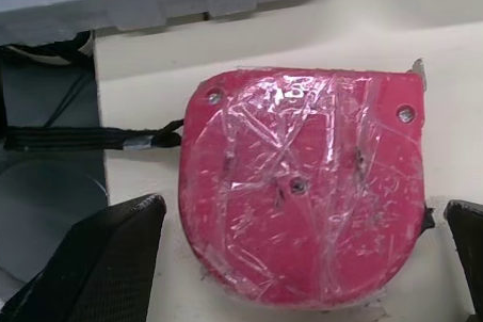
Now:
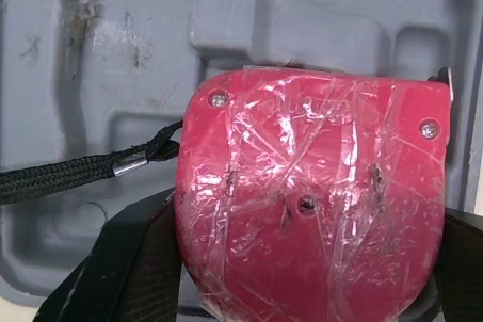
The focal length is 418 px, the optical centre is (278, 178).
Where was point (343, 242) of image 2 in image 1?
moved
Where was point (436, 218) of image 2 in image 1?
moved
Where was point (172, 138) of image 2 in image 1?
on the gripper
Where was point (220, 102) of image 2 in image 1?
moved
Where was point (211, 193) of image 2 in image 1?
moved
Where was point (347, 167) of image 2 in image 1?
moved
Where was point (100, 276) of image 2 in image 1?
on the gripper
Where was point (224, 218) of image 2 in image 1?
moved
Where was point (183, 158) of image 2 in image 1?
moved
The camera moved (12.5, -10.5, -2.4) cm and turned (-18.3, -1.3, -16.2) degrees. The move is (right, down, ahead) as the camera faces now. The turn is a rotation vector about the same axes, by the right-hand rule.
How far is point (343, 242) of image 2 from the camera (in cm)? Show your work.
Match in image 1: it moved, so can't triangulate
Depth by eye ≈ 8.3 cm
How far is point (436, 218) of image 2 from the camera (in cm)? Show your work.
Match in image 1: it moved, so can't triangulate
Depth by eye ≈ 8.5 cm
